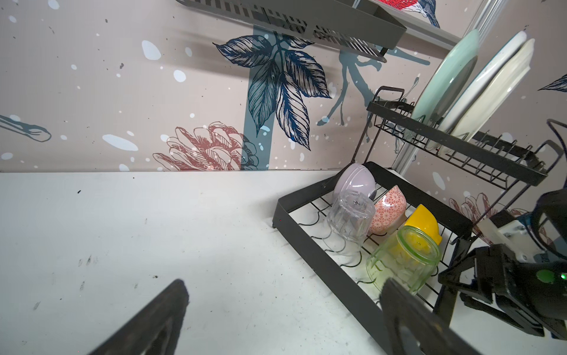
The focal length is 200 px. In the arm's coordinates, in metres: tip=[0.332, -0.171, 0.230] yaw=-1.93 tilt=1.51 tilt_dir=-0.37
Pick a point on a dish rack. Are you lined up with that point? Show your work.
Dish rack: pixel (322, 253)
Going straight down, the gripper lands: below the picture
Gap right in the picture ≈ 0.108 m
Gap up in the picture ≈ 0.167 m
Picture right, in the arm's axes = (cos(yaw), sin(yaw)) = (cos(-1.93), sin(-1.93)) = (-0.352, -0.936)
Picture up, in the arm's axes = (-sin(yaw), cos(yaw)) = (0.936, -0.352)
Move = gap right × picture right + gap up × picture up = 0.108 × (-0.352, -0.936) + 0.167 × (0.936, -0.352) = (0.118, -0.160) m
Goal = tip + move = (0.332, -0.171) + (0.118, -0.160) = (0.450, -0.331) m
Distance to move = √(0.118² + (-0.160)²) = 0.199 m
Lined up (within 0.02 m)? 0.199 ≥ 0.02, so no
